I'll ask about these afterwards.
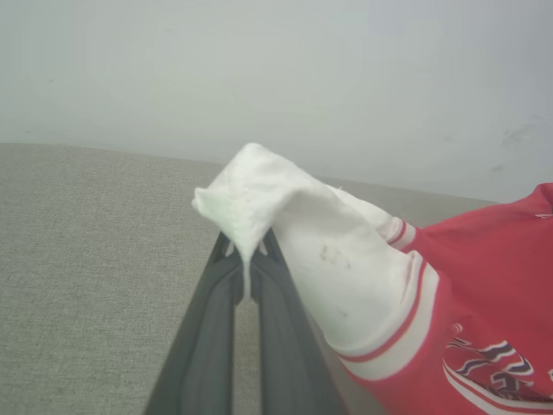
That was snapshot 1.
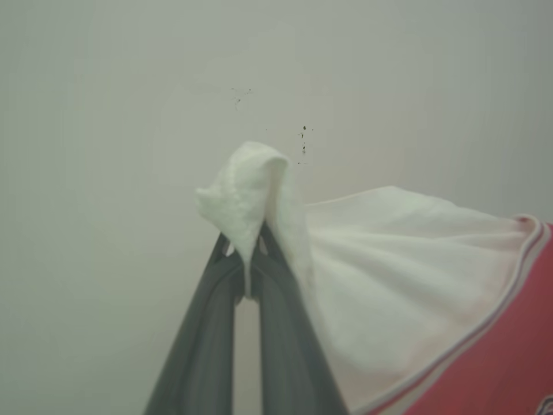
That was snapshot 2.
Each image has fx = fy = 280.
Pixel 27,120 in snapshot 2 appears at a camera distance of 12 inches.
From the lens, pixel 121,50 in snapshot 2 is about 13 inches away.
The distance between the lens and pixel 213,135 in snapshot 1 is 24 inches.
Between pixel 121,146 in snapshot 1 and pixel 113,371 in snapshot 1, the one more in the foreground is pixel 113,371 in snapshot 1.
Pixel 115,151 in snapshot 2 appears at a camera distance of 13 inches.
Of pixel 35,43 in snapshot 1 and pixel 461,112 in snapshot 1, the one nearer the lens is pixel 35,43 in snapshot 1.
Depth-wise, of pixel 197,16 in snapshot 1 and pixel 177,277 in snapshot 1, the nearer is pixel 177,277 in snapshot 1.
